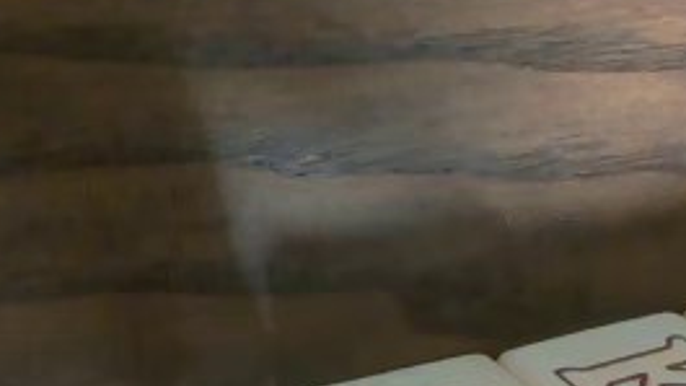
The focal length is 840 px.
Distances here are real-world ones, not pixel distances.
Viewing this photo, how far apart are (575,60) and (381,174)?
0.028m

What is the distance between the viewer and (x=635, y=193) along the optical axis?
0.378ft

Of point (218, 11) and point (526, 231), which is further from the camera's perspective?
point (526, 231)

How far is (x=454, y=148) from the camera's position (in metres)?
0.104

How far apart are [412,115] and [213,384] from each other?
0.040 meters

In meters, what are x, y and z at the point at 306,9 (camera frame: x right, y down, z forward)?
(-0.004, -0.020, 0.093)

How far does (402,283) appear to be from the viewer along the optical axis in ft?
0.349

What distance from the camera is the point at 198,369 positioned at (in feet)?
0.325

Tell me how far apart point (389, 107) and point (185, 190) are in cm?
2.5

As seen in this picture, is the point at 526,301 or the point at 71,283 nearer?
the point at 71,283

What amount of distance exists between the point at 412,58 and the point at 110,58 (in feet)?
0.112

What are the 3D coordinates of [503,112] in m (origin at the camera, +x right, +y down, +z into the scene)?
(0.019, -0.009, 0.105)

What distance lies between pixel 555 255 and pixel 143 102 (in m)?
0.058

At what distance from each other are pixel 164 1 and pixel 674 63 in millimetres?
65

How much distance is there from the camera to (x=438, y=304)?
109mm

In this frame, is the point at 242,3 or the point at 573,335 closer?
the point at 242,3

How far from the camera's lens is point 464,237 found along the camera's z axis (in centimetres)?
10.8

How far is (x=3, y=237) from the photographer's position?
8.7cm

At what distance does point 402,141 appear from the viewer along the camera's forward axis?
0.101m

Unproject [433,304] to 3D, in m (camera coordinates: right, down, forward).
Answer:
(0.011, 0.014, 0.109)

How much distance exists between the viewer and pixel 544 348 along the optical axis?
4.43 inches
